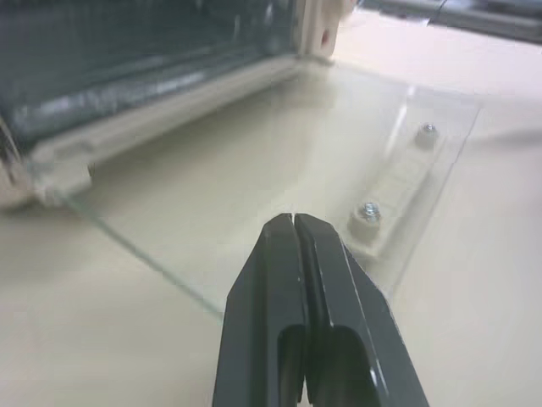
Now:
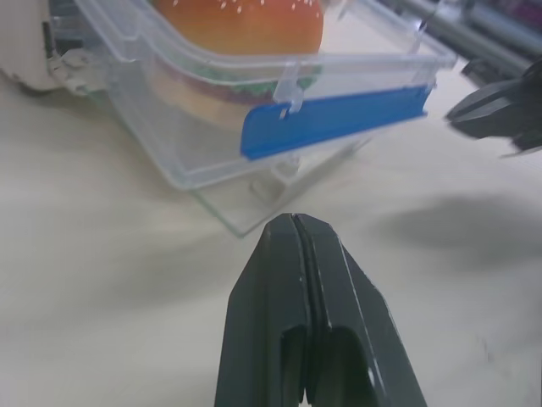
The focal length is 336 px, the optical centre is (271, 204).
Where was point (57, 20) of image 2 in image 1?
[16, 111]
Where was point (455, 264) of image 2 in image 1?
out of view
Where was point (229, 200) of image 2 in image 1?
hidden
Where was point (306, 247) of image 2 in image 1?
on the gripper
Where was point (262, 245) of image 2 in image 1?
on the gripper
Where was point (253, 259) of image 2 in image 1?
on the gripper
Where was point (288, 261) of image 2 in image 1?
on the gripper
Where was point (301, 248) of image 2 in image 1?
on the gripper
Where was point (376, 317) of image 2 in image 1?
on the gripper
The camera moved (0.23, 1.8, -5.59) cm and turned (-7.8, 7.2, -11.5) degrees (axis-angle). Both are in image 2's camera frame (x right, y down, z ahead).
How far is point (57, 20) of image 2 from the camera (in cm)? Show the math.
In image 1: (16, 111)
Lens distortion: small
With the camera's turn undone = (16, 111) rotated by (7.8, -7.2, 11.5) degrees = (-44, -19)
Disparity in x = -44 - 57 = -101 px
Pixels from centre = -44 - 271 = -315 px
Depth = (focal length * move right - pixels from centre * move ahead) / disparity = (336 * 0.23 - (-315) * (-5.59)) / (-101) = (77.28 - 1760.85) / (-101) = -1683.57 / (-101) = 16.7 cm
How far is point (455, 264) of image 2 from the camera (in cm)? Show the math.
In image 1: out of view, so can't triangulate
Depth: about 21.0 cm
